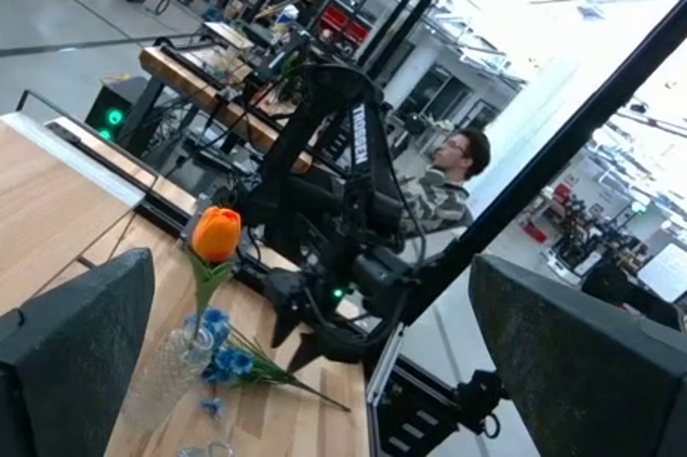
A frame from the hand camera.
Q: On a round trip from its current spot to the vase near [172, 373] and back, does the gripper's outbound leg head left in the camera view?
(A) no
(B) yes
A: B
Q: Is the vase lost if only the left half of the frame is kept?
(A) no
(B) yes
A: A
